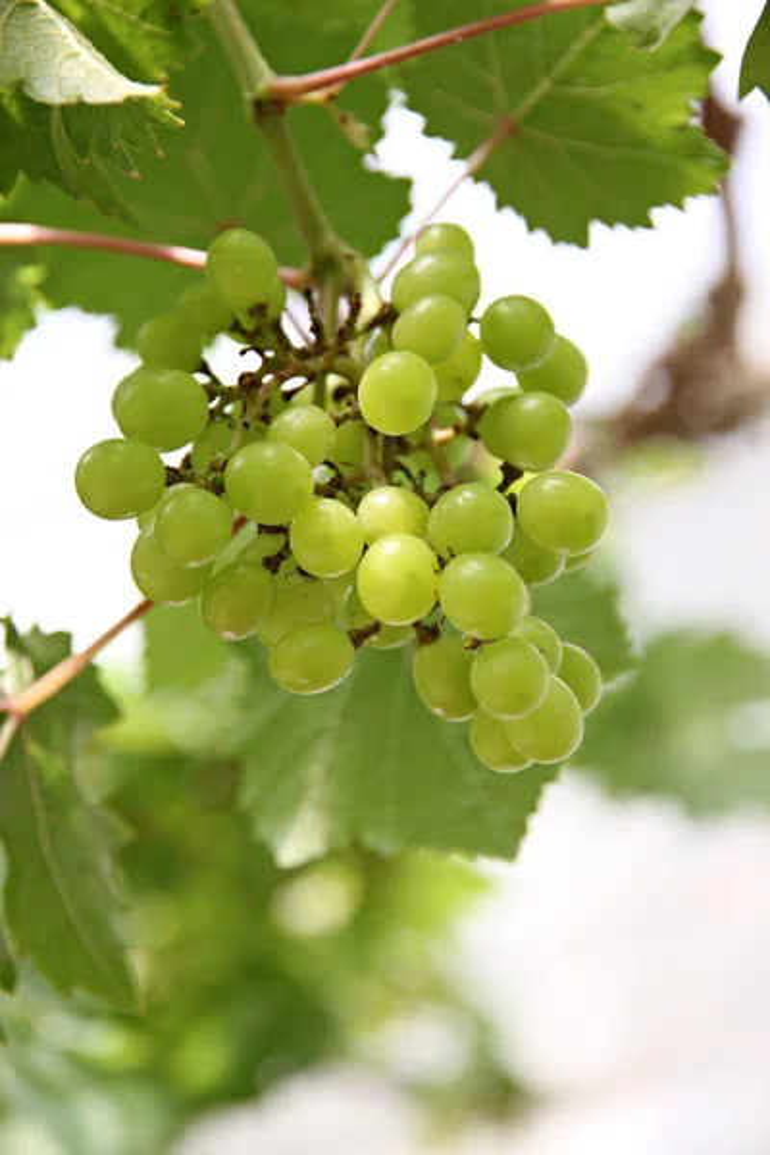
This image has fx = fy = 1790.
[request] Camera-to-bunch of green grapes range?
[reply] 334 millimetres
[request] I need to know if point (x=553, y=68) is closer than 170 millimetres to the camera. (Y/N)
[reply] N
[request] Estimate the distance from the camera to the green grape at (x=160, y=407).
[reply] 330 millimetres
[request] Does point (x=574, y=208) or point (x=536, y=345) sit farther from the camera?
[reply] Point (x=574, y=208)
